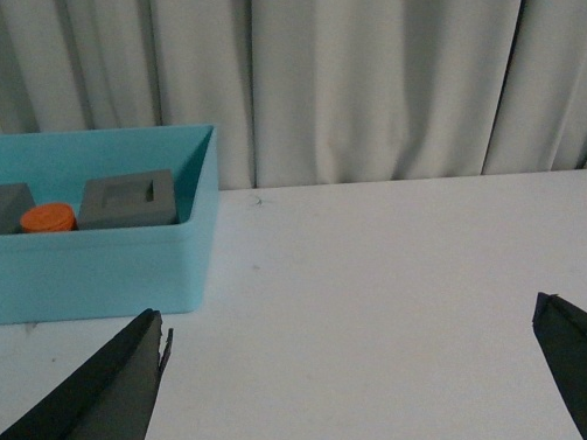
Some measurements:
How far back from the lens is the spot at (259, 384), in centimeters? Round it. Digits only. 37
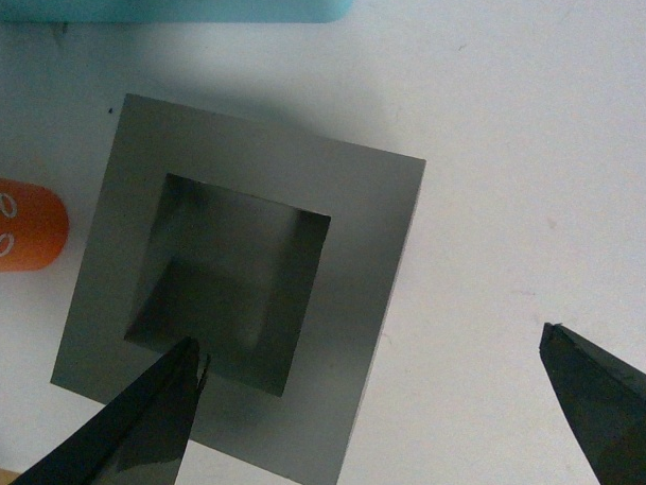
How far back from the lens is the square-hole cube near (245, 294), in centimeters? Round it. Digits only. 13
